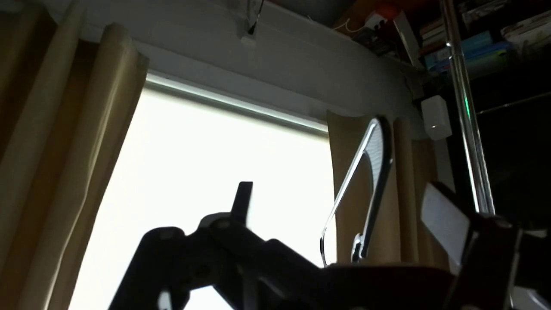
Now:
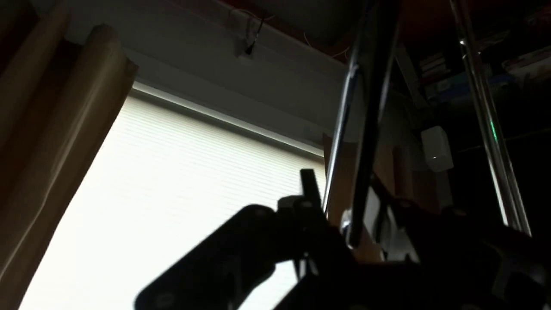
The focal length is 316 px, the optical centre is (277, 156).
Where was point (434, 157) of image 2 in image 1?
[433, 126]
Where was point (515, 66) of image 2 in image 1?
[513, 33]
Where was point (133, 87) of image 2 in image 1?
[147, 79]
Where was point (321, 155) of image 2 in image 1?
[325, 130]
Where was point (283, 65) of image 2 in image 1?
[286, 42]
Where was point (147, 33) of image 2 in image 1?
[153, 23]
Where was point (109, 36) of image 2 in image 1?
[122, 35]
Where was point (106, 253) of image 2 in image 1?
[141, 233]
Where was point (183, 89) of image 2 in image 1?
[192, 77]
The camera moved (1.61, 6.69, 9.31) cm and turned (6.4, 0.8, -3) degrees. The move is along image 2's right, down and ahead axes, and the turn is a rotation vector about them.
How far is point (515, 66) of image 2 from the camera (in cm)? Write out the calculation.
In image 1: (513, 33)
Lens distortion: small
Without the rotation = (513, 33) rotated by (-6.4, -0.8, 3) degrees = (503, 85)
Shift in y = 85 - 66 = 19 px
Pixels from centre = 85 - 156 = -71 px
Depth = (focal length * move down - pixels from centre * move ahead) / shift = (316 * 6.69 - (-71) * 9.31) / 19 = (2114.04 - (-661.01)) / 19 = 2775.05 / 19 = 146.1 cm
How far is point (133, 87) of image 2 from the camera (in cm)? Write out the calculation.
In image 1: (147, 79)
Lens distortion: small
Without the rotation = (147, 79) rotated by (-6.4, -0.8, 3) degrees = (148, 109)
Shift in y = 109 - 87 = 22 px
Pixels from centre = 109 - 156 = -47 px
Depth = (focal length * move down - pixels from centre * move ahead) / shift = (316 * 6.69 - (-47) * 9.31) / 22 = (2114.04 - (-437.57)) / 22 = 2551.61 / 22 = 116.0 cm
